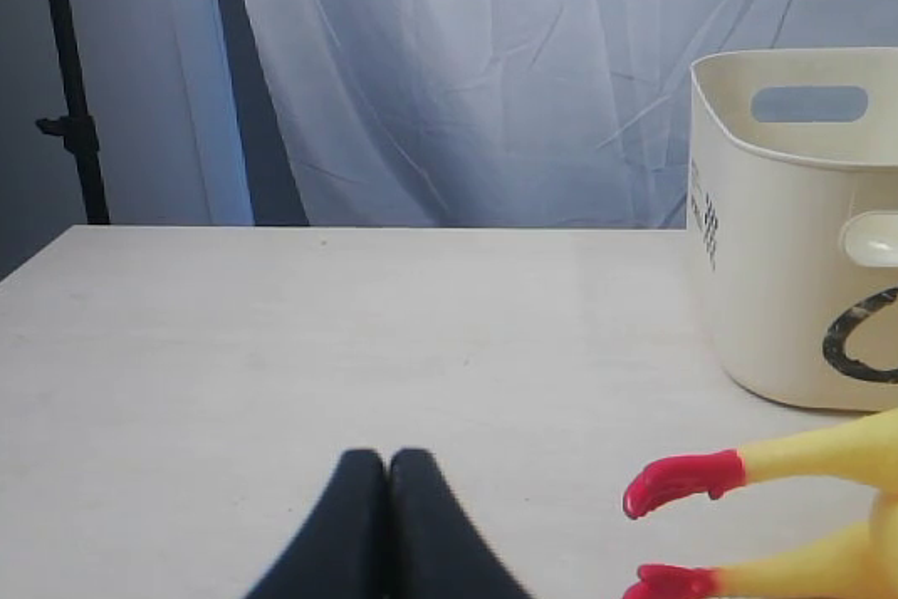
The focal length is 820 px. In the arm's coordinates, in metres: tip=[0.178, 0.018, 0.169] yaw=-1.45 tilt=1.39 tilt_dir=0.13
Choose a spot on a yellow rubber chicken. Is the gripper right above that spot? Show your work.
Yellow rubber chicken: pixel (865, 562)
Spot straight below the gripper: below the picture
Error right in the picture ≈ 0.174 m
Error up in the picture ≈ 0.132 m
Picture right, in the arm's axes = (cos(yaw), sin(yaw)) = (cos(-1.45), sin(-1.45)) = (0.121, -0.993)
Picture up, in the arm's axes = (-sin(yaw), cos(yaw)) = (0.993, 0.121)
Move = error right * picture right + error up * picture up = 0.174 * (0.121, -0.993) + 0.132 * (0.993, 0.121) = (0.152, -0.157) m
Goal = tip + move = (0.178, 0.018) + (0.152, -0.157) = (0.330, -0.139) m
Length of the move = sqrt(0.152^2 + (-0.157)^2) = 0.219 m
Lined up (within 0.02 m)? 0.219 >= 0.02, so no
